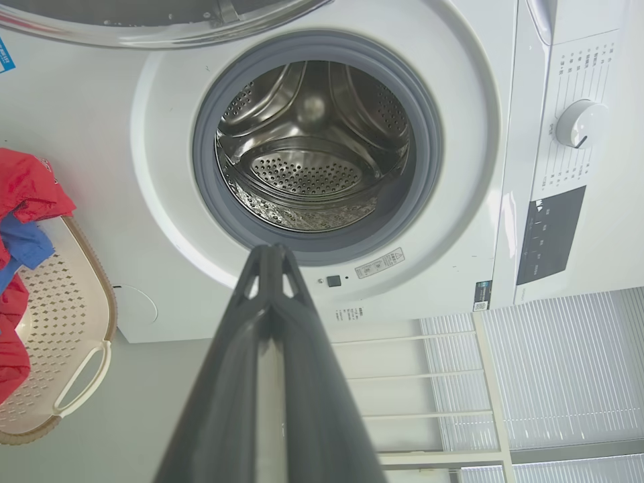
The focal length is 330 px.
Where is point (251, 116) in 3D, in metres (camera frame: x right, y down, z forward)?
(-0.100, -0.176, 0.447)

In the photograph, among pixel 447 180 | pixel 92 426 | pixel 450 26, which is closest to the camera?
pixel 450 26

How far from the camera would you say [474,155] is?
44.4cm

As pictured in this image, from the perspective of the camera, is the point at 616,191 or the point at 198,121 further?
the point at 616,191

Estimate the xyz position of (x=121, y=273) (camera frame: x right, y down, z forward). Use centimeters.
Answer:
(-35.6, 5.7, 54.6)

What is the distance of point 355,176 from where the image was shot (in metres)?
0.495

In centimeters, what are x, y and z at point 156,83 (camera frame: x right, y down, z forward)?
(-21.3, -20.5, 39.5)

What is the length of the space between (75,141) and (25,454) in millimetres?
479

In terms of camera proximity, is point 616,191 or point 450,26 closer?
point 450,26

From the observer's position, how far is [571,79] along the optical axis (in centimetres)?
39.1

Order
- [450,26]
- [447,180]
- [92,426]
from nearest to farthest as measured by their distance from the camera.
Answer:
[450,26] < [447,180] < [92,426]

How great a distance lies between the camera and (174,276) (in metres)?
0.547

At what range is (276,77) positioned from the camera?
0.422 metres

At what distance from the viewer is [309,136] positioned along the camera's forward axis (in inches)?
18.51

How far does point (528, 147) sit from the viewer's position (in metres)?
0.431

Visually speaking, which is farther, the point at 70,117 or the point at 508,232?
the point at 508,232

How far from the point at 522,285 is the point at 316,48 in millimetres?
476

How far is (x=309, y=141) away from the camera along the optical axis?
1.564 feet

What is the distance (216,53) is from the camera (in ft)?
1.248

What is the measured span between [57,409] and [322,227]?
17.15 inches

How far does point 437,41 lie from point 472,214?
0.759 feet

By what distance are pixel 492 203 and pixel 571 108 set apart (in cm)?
14.1

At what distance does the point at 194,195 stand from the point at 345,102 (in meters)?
0.258
